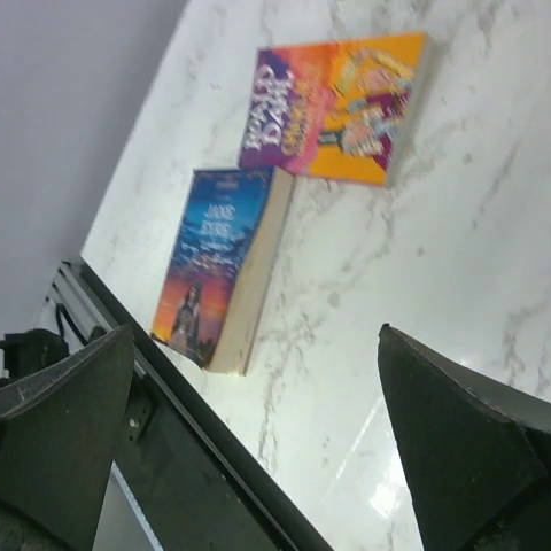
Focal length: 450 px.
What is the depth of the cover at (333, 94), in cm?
42.7
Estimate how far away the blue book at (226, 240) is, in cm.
46.6
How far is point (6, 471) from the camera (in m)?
0.075
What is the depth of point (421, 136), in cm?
37.4
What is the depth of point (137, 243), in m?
0.649
